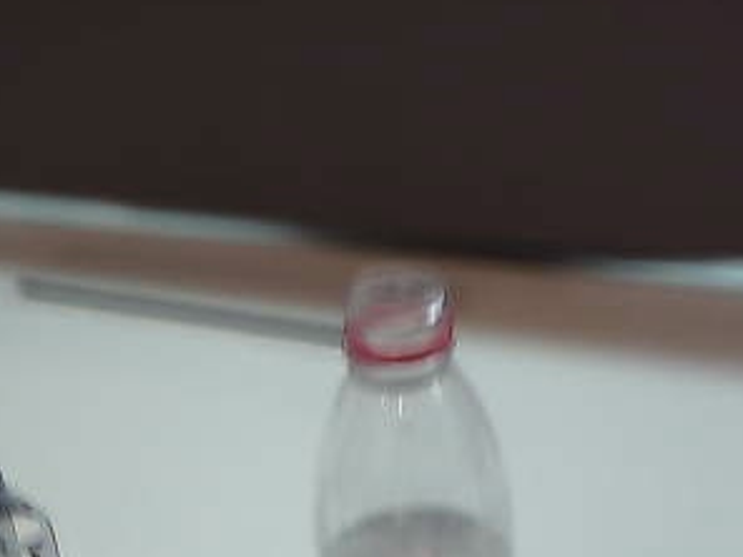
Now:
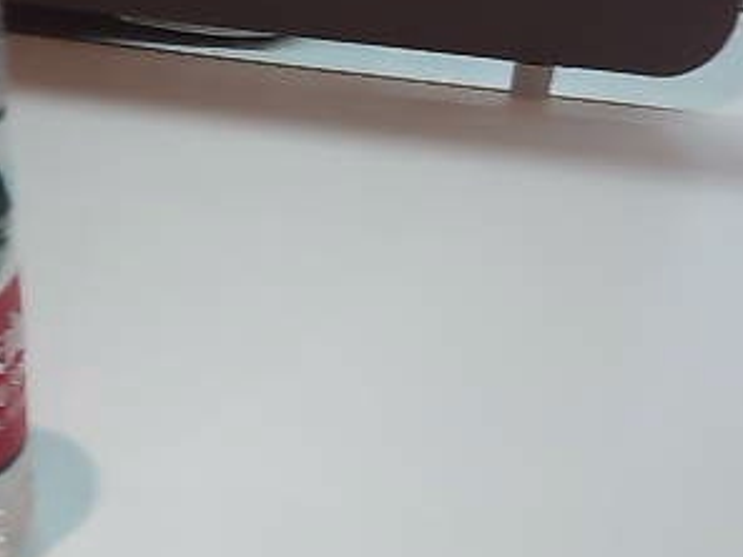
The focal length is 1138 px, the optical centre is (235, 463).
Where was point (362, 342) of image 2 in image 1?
out of view
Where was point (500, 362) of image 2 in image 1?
out of view
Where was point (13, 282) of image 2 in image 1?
out of view
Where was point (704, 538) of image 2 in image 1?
out of view
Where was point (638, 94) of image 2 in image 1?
out of view
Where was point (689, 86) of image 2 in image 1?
out of view
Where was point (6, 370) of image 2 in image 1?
out of view
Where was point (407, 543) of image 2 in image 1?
out of view
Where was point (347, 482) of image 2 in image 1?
out of view
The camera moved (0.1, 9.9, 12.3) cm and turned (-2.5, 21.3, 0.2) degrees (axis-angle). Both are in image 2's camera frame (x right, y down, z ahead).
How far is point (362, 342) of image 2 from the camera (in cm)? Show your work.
Same point in image 1: out of view, so can't triangulate
Depth ≈ 43.4 cm
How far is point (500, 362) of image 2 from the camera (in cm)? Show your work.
Same point in image 1: out of view, so can't triangulate
Depth ≈ 42.6 cm
